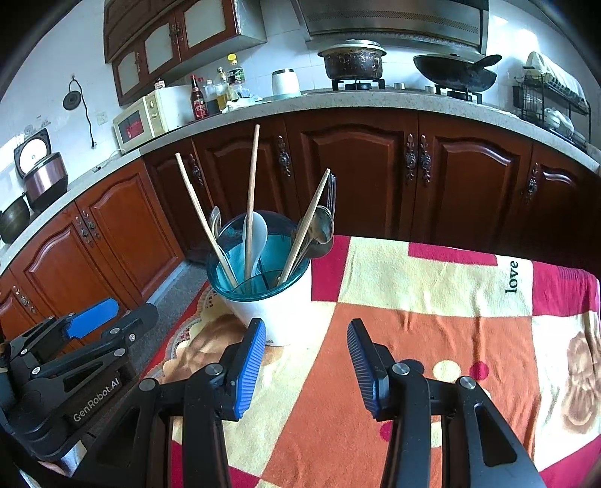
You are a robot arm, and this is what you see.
> hey which is further back, the surface at x=332, y=421 or the surface at x=458, y=386
(a) the surface at x=458, y=386
(b) the surface at x=332, y=421
b
> Tell me the distance from the viewpoint to the surface at x=346, y=222.
(a) 20.5 centimetres
(b) 10.3 centimetres
(c) 40.8 centimetres
(d) 81.1 centimetres
d
> Tell me the distance from the camera to the surface at x=261, y=215.
(a) 18.4 centimetres
(b) 28.6 centimetres
(c) 11.8 centimetres
(d) 7.5 centimetres
b
> How far does the surface at x=238, y=377 lie from the point of view of this shot?
(a) 7.3 centimetres
(b) 3.6 centimetres
(c) 1.8 centimetres
a
> Relative to the camera, is the surface at x=278, y=195 farther off than the surface at x=197, y=391?
(a) No
(b) Yes
b
> Estimate how far the surface at x=332, y=421 lies from the surface at x=346, y=222 in the physical scene.
(a) 69.3 centimetres
(b) 127.4 centimetres
a
